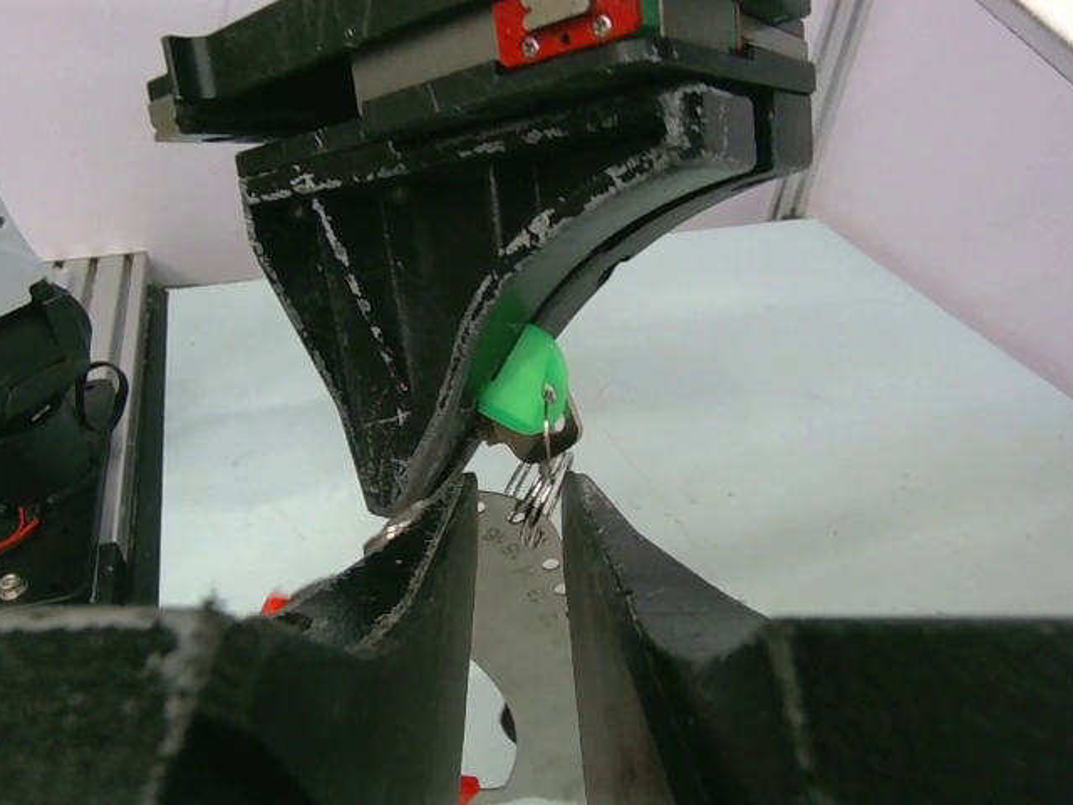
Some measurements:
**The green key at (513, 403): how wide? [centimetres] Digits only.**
1.4

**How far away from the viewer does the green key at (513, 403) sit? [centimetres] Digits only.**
13.9

